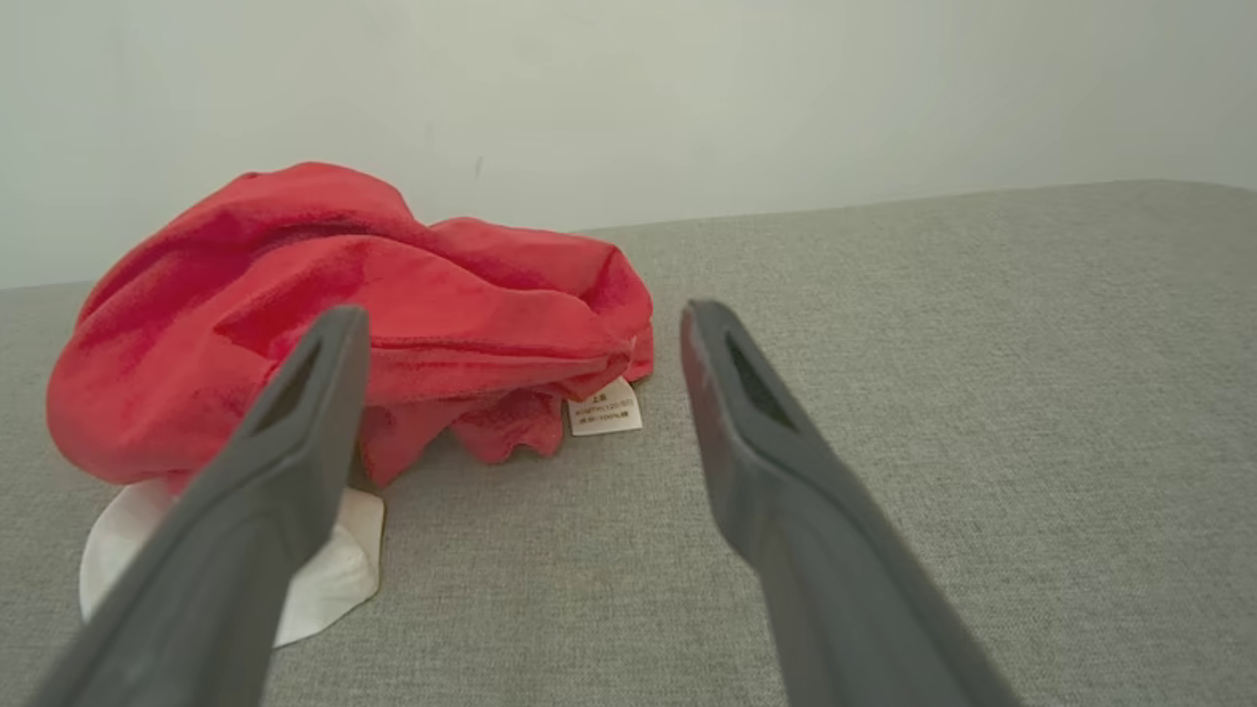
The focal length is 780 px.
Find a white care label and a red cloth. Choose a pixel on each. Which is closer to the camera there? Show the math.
White care label: pixel (604, 415), depth ≈ 29.5 cm
Red cloth: pixel (505, 307), depth ≈ 23.7 cm
Comparison: 23.7 < 29.5
Answer: red cloth
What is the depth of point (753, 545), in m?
0.083
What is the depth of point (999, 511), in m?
0.236
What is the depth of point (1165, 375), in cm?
28.1
